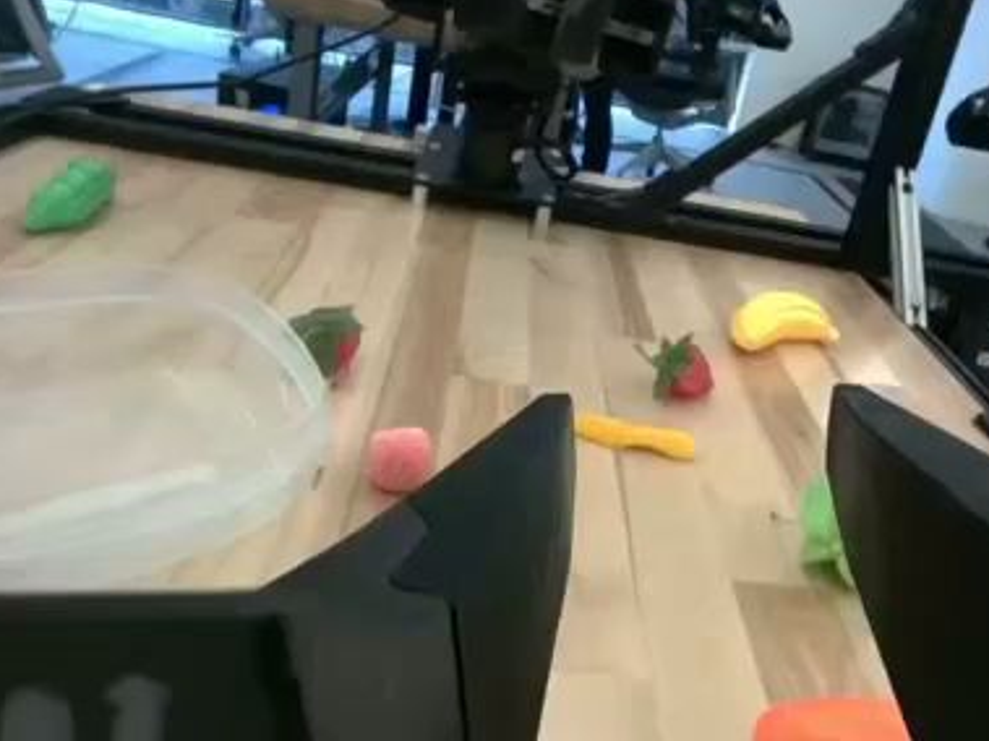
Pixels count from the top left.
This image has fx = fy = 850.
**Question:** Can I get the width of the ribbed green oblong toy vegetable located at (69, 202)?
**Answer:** The span of the ribbed green oblong toy vegetable located at (69, 202) from edge to edge is 49 millimeters.

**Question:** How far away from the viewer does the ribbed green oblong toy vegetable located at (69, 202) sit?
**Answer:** From the lens, the ribbed green oblong toy vegetable located at (69, 202) is about 540 millimeters away.

